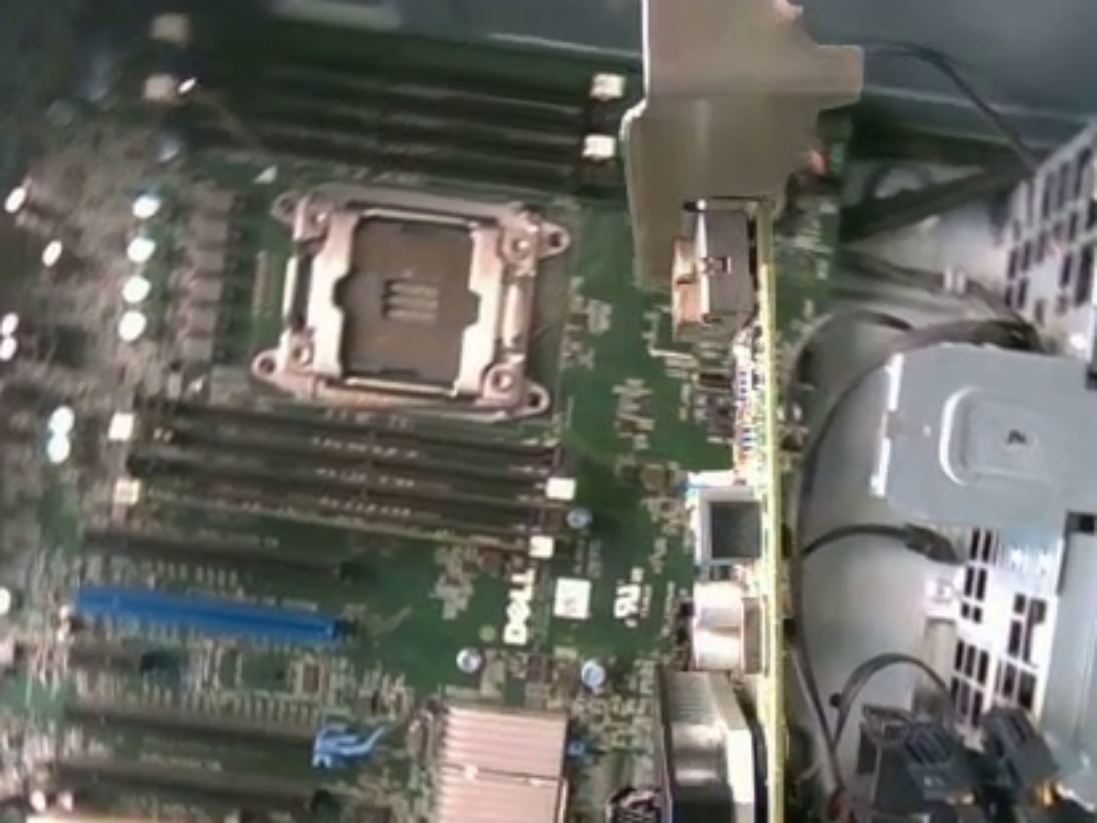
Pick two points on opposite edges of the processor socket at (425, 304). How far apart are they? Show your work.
Physical span: about 8.5 cm
Endpoints: (286, 288), (531, 317)
Span in pixels = sqrt((531 - 286)^2 + (317 - 288)^2) = 247 px
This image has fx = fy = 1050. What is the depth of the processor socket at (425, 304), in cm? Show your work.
Distance = focal length * physical span / span in pixels = 1050 * 8.5 / 247 = 36.1 cm
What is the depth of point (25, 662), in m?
0.36
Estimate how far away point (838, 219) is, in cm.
36.4
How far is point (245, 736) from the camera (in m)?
0.36
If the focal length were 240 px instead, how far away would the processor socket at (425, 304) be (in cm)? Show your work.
Distance = focal length * physical span / span in pixels = 240 * 8.5 / 247 = 8.3 cm
